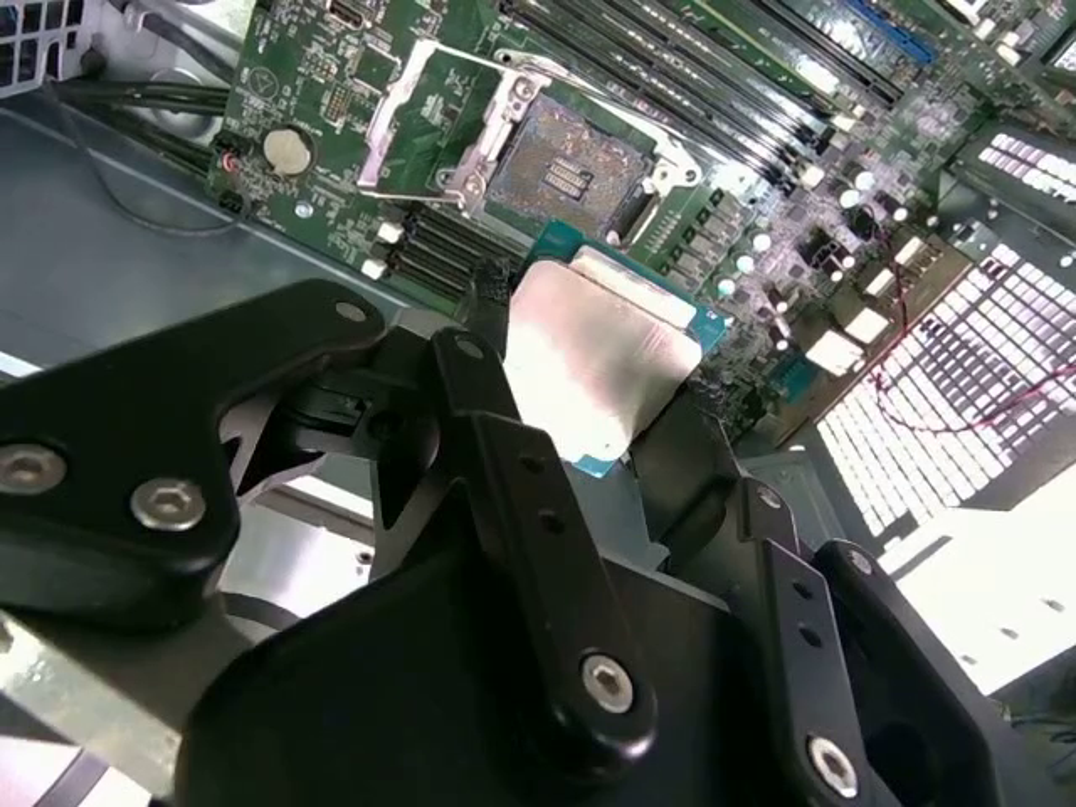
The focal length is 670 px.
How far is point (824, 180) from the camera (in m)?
0.295
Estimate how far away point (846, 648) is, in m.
0.102
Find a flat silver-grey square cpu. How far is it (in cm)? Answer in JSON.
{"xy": [604, 338], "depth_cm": 14.3}
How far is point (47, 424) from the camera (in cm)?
6.2
